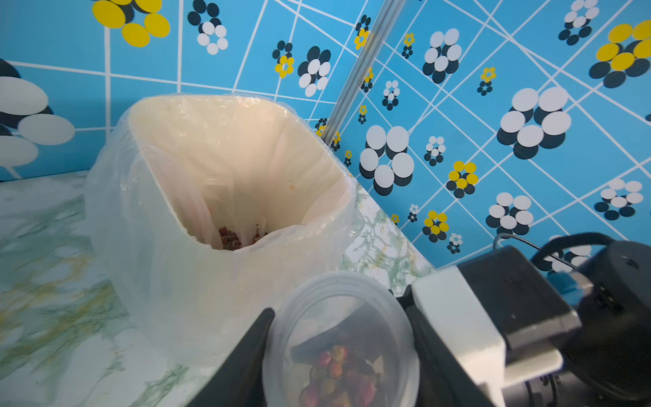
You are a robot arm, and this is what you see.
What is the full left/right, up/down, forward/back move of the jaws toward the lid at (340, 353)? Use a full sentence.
The hand-frame displacement from the fingertips to the lid at (340, 353) is 0.001 meters to the right, 0.001 meters down and 0.012 meters back.
